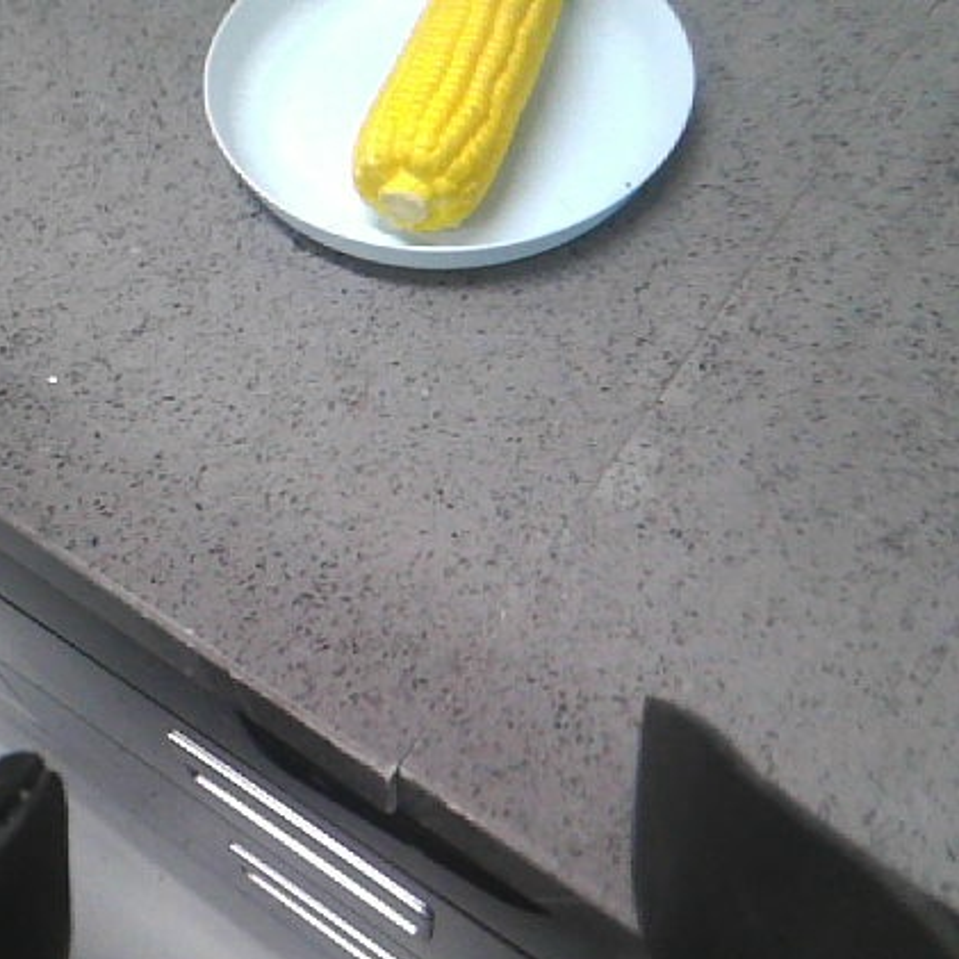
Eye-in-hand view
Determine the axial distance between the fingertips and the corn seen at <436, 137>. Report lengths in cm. 29.5 centimetres
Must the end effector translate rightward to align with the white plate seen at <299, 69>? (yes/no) no
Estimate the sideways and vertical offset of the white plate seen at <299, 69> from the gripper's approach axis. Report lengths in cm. left: 2.0 centimetres and up: 8.2 centimetres
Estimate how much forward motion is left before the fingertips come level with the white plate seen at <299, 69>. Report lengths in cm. 39.3 centimetres
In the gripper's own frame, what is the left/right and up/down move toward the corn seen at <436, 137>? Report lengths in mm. right: 28 millimetres and up: 59 millimetres
